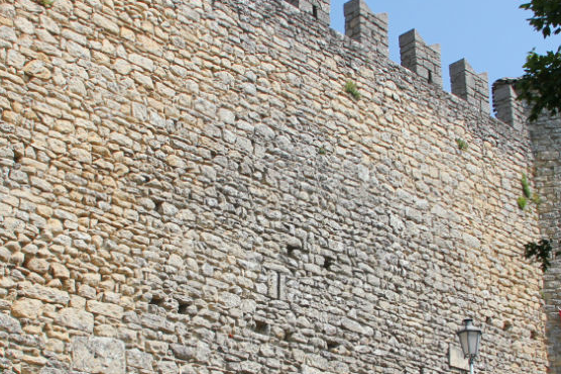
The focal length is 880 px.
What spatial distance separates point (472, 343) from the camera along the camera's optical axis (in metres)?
12.8

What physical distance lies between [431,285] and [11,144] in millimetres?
8351

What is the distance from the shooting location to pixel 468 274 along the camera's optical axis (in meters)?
16.8

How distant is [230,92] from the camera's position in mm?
13305

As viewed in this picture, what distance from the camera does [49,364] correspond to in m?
9.64

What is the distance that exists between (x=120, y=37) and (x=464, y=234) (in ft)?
26.9

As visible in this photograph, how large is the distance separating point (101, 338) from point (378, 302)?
572 centimetres

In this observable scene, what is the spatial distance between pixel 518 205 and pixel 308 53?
660cm

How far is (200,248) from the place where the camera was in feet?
39.0

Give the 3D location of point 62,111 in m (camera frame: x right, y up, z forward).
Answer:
(-2.72, 0.93, 10.96)

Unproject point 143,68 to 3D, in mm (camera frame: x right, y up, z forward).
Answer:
(-1879, 1613, 12164)

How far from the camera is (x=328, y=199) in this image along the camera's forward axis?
14.4 metres

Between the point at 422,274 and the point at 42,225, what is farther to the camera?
the point at 422,274

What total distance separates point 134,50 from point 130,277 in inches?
128

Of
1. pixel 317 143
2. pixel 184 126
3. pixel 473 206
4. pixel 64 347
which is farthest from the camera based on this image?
pixel 473 206

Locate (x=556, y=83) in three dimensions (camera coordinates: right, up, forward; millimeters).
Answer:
(1965, 728, 6372)

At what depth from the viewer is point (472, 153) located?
18.1 metres

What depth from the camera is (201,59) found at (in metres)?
13.1

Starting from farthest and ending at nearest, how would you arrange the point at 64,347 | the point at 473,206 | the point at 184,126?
1. the point at 473,206
2. the point at 184,126
3. the point at 64,347

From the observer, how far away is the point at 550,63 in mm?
6523

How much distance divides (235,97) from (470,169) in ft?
21.3

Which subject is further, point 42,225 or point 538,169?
point 538,169

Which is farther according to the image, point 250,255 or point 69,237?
point 250,255
